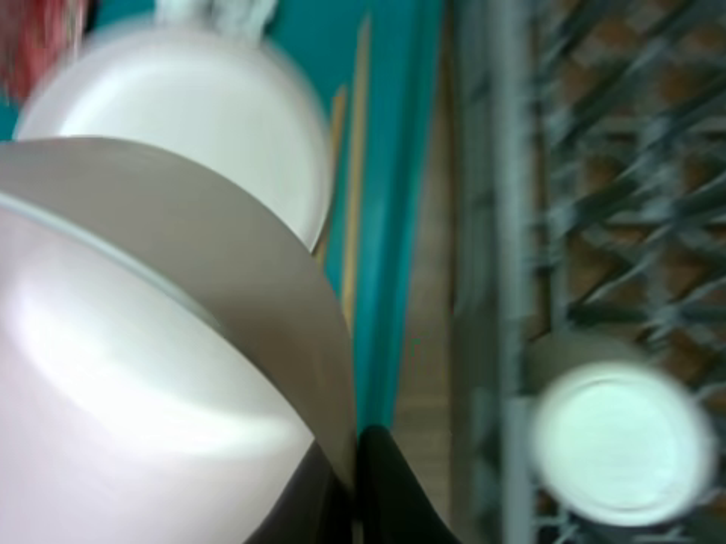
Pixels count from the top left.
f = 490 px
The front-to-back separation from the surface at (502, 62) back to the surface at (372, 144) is four centimetres.
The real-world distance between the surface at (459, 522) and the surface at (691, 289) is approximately seventeen centimetres.
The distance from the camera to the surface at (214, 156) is twenty-seven centimetres.
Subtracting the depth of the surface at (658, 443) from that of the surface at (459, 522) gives ten centimetres.
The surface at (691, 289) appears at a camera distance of twenty-six centimetres.
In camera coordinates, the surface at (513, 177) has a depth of twenty-two centimetres.
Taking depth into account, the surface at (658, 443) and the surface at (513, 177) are twelve centimetres apart.
